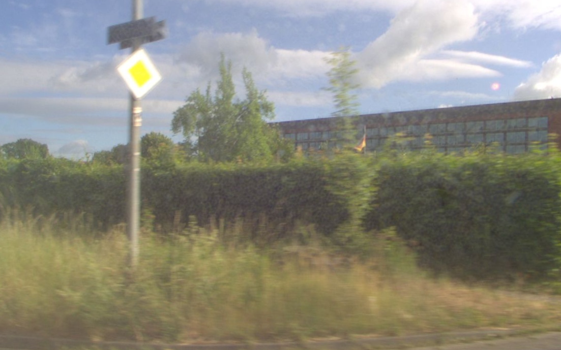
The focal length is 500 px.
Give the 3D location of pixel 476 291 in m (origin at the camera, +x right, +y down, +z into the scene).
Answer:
(2.84, 1.64, 7.49)

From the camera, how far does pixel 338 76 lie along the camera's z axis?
744 cm

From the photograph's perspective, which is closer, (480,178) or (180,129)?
(480,178)

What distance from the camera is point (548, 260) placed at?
26.9ft

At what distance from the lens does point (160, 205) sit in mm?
12181

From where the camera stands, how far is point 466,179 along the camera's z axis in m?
8.91

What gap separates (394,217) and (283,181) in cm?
232

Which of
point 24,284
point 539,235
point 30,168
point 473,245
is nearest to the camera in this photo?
point 24,284

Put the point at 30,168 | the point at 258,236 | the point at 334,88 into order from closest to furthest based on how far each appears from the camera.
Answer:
the point at 334,88, the point at 258,236, the point at 30,168

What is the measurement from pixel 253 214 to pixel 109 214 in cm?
452

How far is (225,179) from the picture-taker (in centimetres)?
1129

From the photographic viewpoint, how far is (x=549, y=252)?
824 cm

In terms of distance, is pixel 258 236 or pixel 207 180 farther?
pixel 207 180

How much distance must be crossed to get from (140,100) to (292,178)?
5.29m

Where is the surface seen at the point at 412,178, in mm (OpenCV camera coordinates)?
(2387, 67, 9352)

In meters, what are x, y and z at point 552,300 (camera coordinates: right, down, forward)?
(3.85, 1.72, 7.38)

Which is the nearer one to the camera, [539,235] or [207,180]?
[539,235]

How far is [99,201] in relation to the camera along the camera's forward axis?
13346 mm

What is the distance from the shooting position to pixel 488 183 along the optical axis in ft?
29.0

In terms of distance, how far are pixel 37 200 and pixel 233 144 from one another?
7242mm

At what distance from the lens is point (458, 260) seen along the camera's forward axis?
8.84 metres

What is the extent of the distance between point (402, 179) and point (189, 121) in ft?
30.5

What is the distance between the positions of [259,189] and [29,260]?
514 cm
